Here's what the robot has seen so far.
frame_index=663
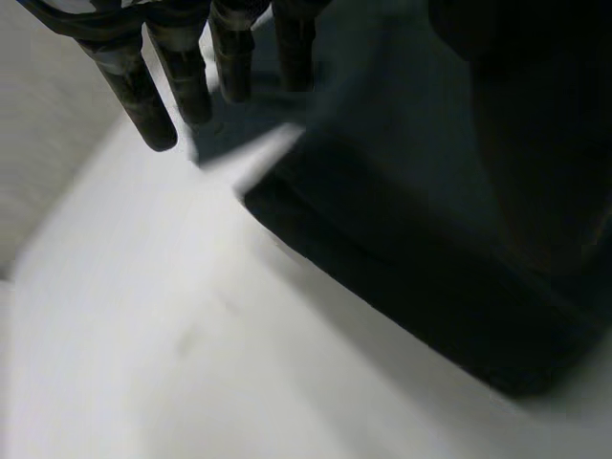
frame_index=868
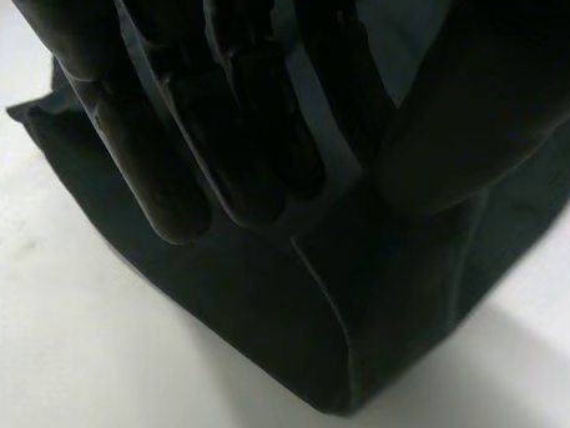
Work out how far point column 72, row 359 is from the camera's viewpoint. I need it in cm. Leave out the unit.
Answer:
20.9
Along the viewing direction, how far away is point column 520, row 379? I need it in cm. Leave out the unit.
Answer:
16.2
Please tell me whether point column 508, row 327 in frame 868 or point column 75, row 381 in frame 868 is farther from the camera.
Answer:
point column 75, row 381 in frame 868
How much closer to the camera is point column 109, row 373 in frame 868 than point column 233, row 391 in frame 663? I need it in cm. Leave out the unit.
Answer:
4.8
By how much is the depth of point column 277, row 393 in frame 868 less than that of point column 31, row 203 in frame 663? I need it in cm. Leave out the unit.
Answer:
49.9
